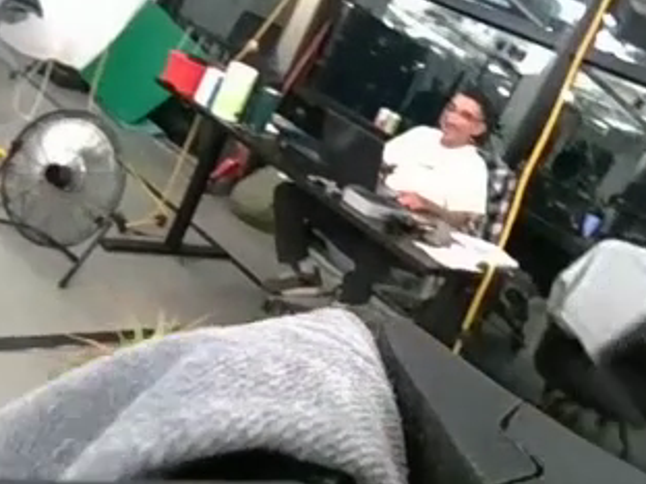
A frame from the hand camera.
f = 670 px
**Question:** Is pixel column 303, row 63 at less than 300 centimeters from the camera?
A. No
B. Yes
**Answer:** A.

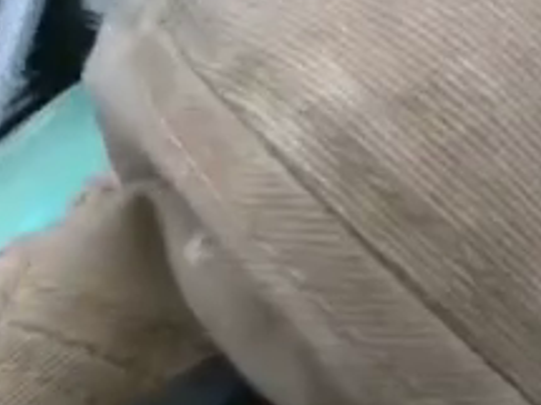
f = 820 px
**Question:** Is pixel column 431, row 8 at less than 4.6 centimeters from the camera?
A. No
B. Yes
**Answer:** A.

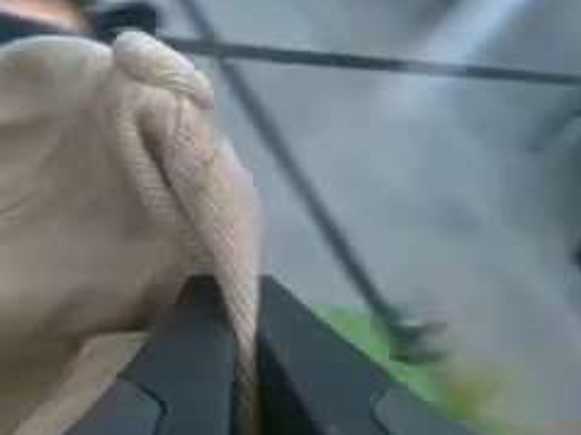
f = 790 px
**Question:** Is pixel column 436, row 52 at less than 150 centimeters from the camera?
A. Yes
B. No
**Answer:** B.

